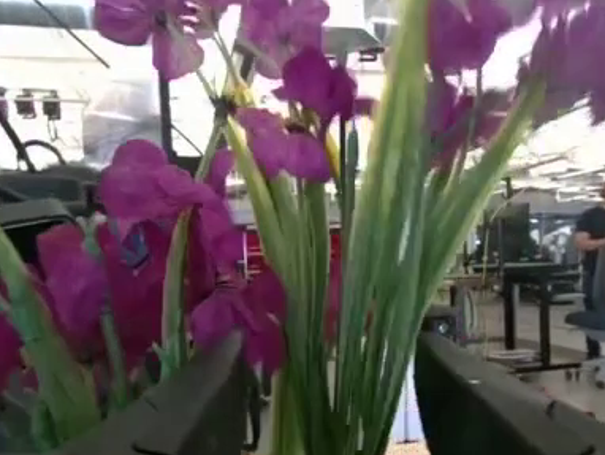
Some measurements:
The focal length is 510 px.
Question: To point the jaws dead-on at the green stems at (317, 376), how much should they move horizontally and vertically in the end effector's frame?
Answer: 0.3 cm to the left / 0.6 cm down

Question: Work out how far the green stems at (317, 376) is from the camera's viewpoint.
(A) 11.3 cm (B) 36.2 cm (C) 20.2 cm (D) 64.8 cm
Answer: (A) 11.3 cm

